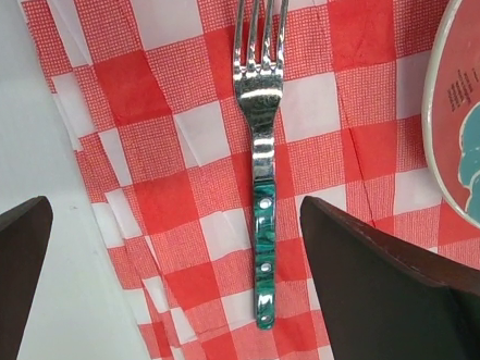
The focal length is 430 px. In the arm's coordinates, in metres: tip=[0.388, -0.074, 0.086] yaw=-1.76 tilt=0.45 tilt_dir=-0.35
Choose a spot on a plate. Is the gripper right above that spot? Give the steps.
Plate: pixel (475, 78)
Spot straight below the gripper: (165, 136)
Error right in the image ~ 0.143 m
Error up in the image ~ 0.027 m
Image right, in the arm's axes = (cos(yaw), sin(yaw)) = (cos(-1.76), sin(-1.76)) = (-0.188, -0.982)
Image up, in the arm's axes = (-sin(yaw), cos(yaw)) = (0.982, -0.188)
Move = error right * image right + error up * image up = 0.143 * (-0.188, -0.982) + 0.027 * (0.982, -0.188) = (0.000, -0.146) m
Goal = tip + move = (0.388, -0.074) + (0.000, -0.146) = (0.388, -0.220) m
Length of the move = sqrt(0.000**2 + (-0.146)**2) = 0.146 m
Lined up (within 0.02 m)? 0.146 >= 0.02, so no
